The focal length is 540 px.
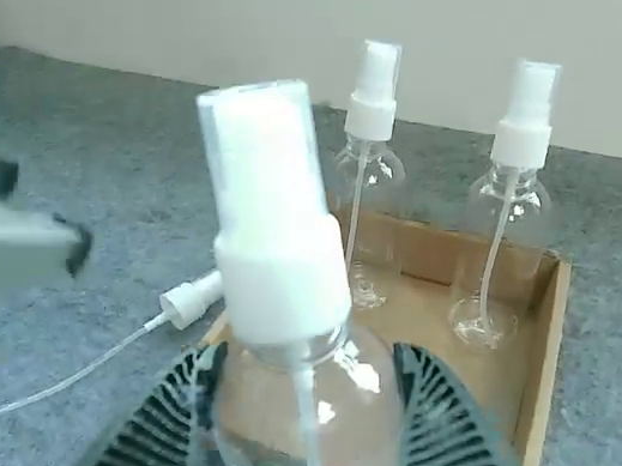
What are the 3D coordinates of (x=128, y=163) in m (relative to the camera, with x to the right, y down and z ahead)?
(-0.155, -0.059, 0.469)

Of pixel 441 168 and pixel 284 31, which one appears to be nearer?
pixel 441 168

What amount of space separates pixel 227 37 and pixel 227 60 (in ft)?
0.076

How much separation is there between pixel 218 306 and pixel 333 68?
0.881 feet

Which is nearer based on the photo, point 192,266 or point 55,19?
point 192,266

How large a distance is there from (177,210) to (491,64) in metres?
0.272

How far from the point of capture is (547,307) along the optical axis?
279 millimetres

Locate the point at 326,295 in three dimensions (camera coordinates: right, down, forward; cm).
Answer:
(0.3, 1.2, 10.0)

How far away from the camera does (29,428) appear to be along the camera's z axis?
277 mm

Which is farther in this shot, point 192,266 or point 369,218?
point 192,266

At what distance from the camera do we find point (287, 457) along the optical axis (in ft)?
0.339

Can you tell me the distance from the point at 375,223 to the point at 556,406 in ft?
0.420

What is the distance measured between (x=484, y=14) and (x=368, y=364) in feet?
1.246

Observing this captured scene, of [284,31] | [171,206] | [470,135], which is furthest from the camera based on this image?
[284,31]

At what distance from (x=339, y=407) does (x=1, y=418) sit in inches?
9.87

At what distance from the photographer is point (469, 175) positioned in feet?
1.383

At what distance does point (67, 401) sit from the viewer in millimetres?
287

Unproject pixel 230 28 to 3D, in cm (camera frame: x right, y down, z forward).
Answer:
(-7.6, -19.5, 52.7)

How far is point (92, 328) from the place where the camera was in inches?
12.81

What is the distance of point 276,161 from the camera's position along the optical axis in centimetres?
9.0

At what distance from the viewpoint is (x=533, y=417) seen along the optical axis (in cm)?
21.8

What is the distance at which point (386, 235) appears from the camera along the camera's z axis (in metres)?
0.285

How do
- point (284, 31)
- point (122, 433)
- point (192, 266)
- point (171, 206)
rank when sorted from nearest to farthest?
point (122, 433), point (192, 266), point (171, 206), point (284, 31)
